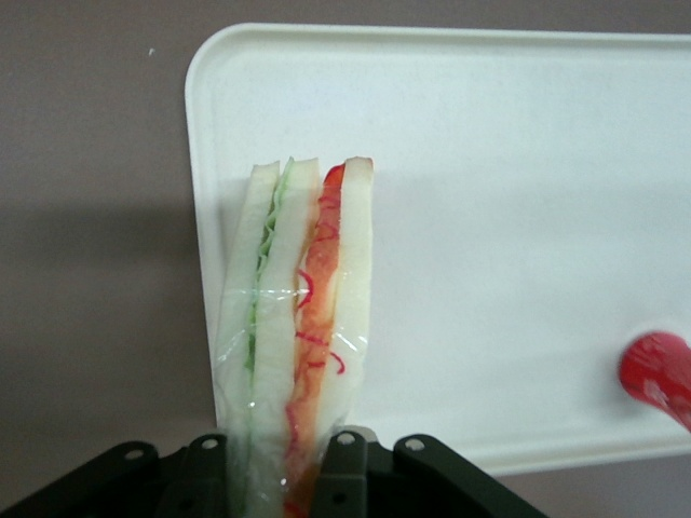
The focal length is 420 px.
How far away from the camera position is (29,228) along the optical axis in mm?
216

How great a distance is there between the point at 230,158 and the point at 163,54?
0.059 m

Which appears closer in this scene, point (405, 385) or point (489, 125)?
point (489, 125)

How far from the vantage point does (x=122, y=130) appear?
21.2 cm

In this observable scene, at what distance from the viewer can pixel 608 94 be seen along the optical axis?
0.242 metres

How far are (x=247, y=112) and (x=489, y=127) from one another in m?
0.134

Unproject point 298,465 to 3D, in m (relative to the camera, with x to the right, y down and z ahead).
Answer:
(-0.013, 0.052, 0.108)

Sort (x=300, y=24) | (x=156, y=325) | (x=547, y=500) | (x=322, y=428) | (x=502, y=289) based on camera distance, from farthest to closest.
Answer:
(x=547, y=500), (x=502, y=289), (x=156, y=325), (x=300, y=24), (x=322, y=428)

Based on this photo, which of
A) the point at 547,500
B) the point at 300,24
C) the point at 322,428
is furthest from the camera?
the point at 547,500

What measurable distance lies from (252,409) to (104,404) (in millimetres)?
175

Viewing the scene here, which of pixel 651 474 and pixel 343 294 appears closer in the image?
pixel 343 294

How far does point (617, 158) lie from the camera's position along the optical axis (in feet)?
0.825

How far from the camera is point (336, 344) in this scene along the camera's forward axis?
125 millimetres

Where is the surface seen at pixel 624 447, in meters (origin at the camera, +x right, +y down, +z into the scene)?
(0.199, 0.132, 0.300)

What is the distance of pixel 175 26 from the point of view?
0.675 feet

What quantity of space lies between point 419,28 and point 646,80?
0.140 m

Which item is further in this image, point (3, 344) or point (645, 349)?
point (645, 349)

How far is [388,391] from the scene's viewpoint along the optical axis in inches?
10.34

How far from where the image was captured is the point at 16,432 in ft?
0.783

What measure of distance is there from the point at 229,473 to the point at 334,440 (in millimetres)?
30

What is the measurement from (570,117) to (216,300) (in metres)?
0.230

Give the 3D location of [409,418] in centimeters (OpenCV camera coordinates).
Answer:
(3.9, 9.9, 26.9)

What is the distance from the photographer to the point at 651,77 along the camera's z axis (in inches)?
9.59
